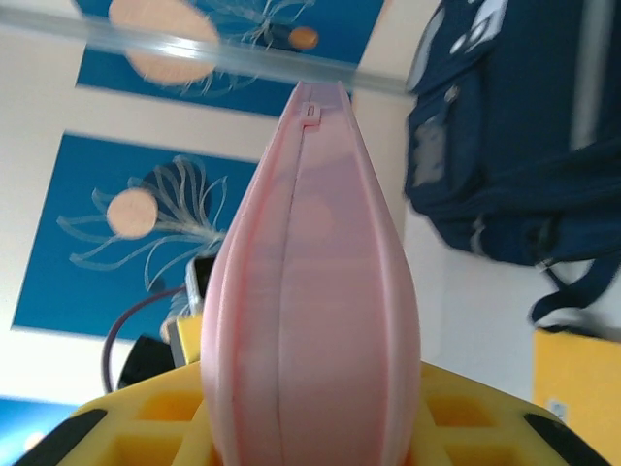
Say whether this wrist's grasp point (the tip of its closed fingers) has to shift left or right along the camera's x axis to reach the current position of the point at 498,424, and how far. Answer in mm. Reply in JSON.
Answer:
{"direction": "right", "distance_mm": 29}

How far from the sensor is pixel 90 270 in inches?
30.14

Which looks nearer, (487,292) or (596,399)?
(596,399)

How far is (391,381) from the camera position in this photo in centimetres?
5.4

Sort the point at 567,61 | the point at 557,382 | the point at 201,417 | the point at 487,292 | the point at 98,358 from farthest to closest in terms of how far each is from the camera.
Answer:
the point at 98,358, the point at 487,292, the point at 557,382, the point at 567,61, the point at 201,417

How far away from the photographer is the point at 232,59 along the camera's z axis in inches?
33.72

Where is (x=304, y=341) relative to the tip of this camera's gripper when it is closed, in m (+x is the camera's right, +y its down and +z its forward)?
(-0.002, -0.018, -0.039)

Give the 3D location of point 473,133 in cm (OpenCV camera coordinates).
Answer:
(14.9, -9.0, 34.4)

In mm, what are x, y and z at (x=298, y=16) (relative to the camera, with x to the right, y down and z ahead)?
(-20, -423, 739)

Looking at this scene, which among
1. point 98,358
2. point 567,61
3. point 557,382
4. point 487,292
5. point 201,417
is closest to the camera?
point 201,417

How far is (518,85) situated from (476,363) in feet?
1.03

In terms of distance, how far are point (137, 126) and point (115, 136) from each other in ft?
0.16

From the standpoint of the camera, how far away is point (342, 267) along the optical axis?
0.06m

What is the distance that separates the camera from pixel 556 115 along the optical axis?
243mm

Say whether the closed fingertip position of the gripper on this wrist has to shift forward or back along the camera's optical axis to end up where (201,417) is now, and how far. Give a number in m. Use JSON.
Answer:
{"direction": "back", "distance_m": 0.032}

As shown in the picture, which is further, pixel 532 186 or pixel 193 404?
pixel 532 186

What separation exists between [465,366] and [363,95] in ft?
2.13

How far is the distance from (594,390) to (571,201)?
0.446 feet

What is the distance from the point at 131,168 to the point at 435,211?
650 millimetres

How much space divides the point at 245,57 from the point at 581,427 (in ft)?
2.83

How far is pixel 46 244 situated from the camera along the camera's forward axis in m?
0.77

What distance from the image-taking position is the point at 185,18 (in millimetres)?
786

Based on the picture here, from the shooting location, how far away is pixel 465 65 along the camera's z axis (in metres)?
0.37

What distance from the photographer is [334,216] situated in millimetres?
66

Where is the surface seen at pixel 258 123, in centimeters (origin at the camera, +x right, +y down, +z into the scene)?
(-11.3, -24.6, 85.7)

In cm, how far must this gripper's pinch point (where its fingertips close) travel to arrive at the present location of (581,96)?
23.6
